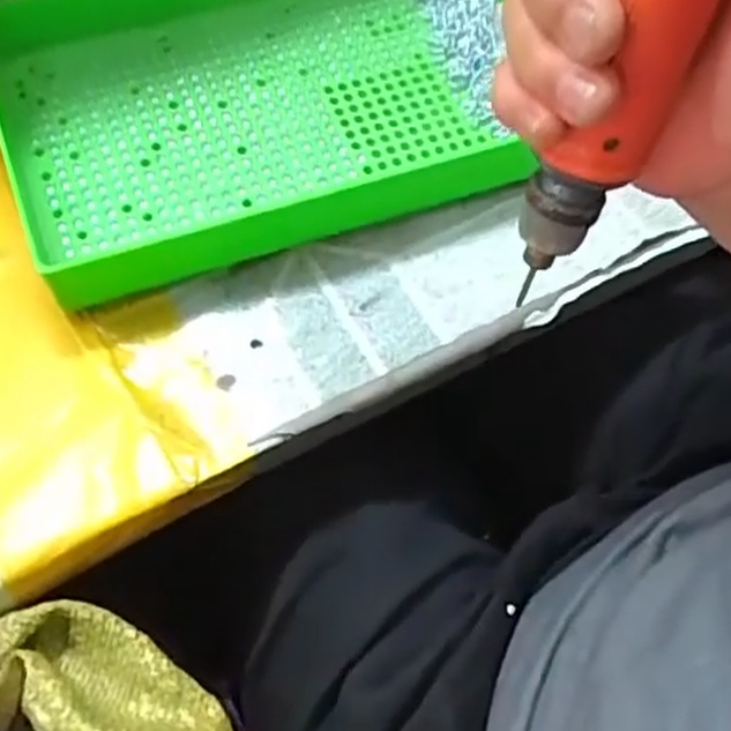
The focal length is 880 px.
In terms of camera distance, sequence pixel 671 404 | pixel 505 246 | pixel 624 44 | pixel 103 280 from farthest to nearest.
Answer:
pixel 671 404
pixel 505 246
pixel 103 280
pixel 624 44

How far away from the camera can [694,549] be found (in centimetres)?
32.5

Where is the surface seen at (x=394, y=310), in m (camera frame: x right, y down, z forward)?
(0.012, -0.023, 0.368)

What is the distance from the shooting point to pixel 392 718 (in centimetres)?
35.4

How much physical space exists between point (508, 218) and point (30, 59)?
22.6cm

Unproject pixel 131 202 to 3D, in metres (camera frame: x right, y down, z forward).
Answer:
(-0.100, -0.069, 0.371)

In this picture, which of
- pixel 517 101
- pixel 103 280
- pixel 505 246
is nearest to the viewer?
pixel 517 101

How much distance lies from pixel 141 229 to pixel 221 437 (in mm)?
98

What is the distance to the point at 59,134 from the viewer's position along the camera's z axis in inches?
15.12

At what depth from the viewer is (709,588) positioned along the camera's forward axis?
0.30 m

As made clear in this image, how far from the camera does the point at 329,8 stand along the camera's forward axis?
1.392 feet

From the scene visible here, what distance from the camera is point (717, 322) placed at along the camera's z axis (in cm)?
44.7

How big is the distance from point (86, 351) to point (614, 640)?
0.23 m

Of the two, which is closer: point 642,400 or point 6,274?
point 6,274

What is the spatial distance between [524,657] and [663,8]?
0.813 feet

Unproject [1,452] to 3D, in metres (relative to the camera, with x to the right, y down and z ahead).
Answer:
(-0.140, 0.033, 0.332)

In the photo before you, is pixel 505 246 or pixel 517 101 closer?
pixel 517 101

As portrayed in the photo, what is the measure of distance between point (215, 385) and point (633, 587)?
17.7cm

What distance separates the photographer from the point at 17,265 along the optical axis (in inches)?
14.06

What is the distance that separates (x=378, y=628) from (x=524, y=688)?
0.07 metres

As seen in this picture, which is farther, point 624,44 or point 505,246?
point 505,246

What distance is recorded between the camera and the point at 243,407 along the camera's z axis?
341 millimetres

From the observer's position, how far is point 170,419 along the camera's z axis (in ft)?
1.10
